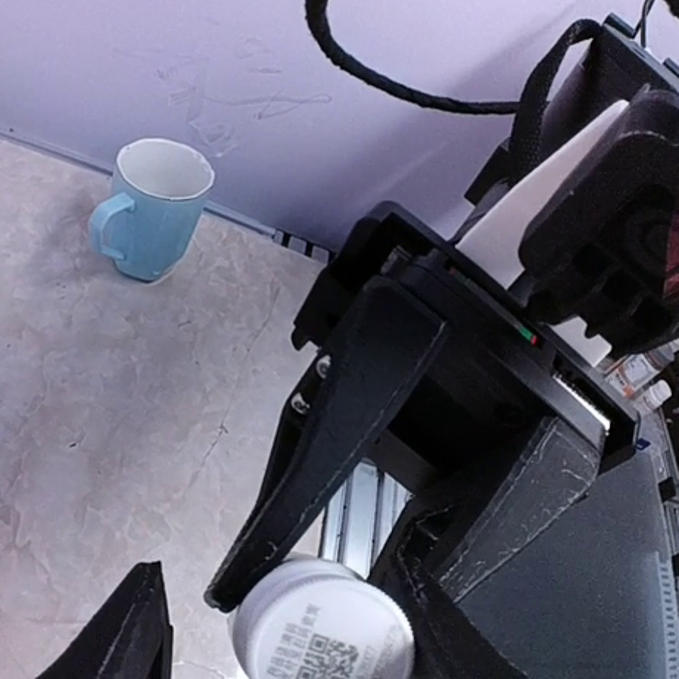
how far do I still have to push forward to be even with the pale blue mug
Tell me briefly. About 33.8cm, forward only.
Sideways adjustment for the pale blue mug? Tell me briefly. 10.2cm to the left, roughly.
